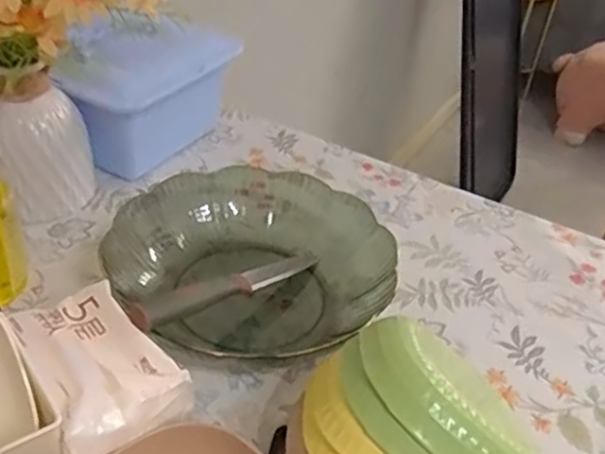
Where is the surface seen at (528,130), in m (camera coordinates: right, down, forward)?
(0.900, -0.385, 2.673)

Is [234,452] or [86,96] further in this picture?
[86,96]

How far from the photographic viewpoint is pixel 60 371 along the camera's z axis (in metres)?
0.434

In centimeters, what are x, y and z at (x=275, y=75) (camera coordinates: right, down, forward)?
(-6.4, -36.0, 159.1)

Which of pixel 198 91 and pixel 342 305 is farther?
pixel 198 91

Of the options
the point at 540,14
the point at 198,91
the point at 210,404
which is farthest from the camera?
the point at 540,14

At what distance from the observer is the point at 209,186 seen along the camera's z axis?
0.661 m

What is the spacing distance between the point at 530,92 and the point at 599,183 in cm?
51.6

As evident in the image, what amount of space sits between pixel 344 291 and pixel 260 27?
1.033 meters

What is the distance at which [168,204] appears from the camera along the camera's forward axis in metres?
0.648

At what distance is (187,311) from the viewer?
0.501 m

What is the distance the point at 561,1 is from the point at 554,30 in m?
0.113

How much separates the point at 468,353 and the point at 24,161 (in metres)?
0.434

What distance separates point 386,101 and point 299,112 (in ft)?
0.962

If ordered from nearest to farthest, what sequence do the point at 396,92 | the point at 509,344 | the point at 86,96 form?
the point at 509,344 → the point at 86,96 → the point at 396,92

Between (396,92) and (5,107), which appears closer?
(5,107)

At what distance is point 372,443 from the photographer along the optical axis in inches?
14.74

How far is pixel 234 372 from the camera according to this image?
517 millimetres

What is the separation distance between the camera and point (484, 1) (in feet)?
5.944

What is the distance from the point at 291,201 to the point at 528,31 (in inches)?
85.46

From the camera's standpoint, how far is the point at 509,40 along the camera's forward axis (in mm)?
1940

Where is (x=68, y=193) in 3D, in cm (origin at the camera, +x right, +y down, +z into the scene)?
(-22.7, -3.3, 64.8)

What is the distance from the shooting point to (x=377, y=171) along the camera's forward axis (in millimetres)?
781
